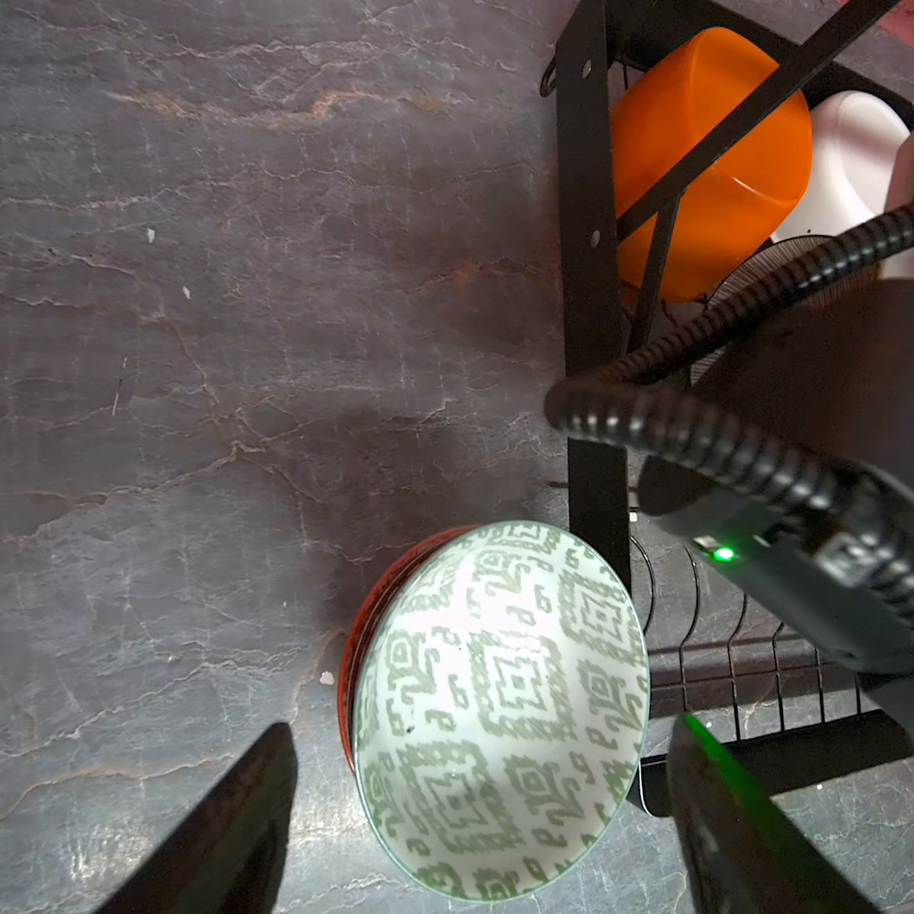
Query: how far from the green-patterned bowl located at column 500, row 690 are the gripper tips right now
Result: approximately 0.141 m
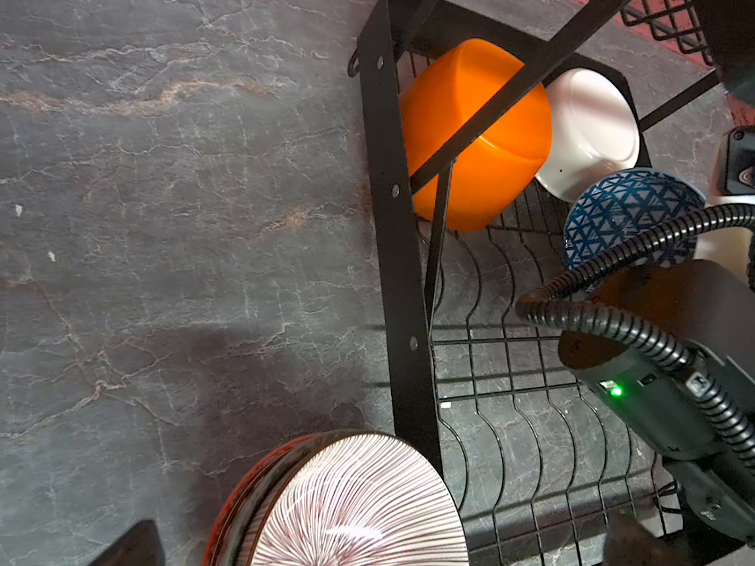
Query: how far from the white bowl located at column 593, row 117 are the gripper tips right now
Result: approximately 0.389 m
